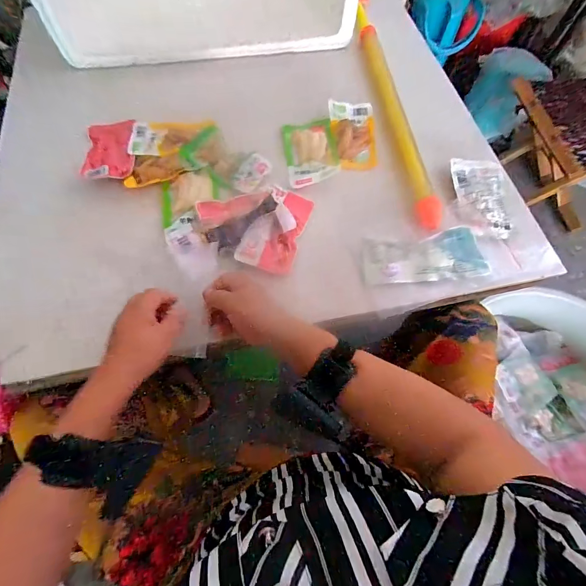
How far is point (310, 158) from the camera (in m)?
0.513
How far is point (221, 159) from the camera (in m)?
0.503
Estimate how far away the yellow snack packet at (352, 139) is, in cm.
53.3
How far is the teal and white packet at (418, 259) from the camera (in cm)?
44.9
